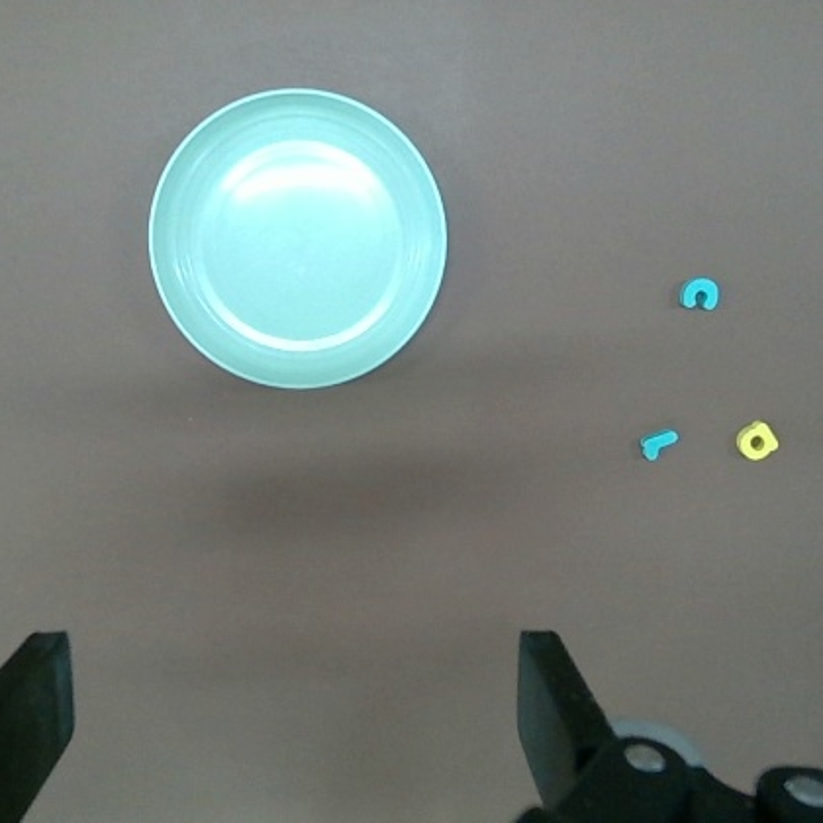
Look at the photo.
<question>Along the approach vector, what's the offset from the TCP to the green plate at x=296, y=234? Roughly is fine.</question>
<answer>37 cm along the approach axis.</answer>
<question>Am I supposed to move up or down in my camera frame to point at the green plate at x=296, y=234?</question>
<answer>Shift up.</answer>
<question>Does the green plate at x=296, y=234 lie left or right of the jaws?</question>
<answer>Looks like left.</answer>
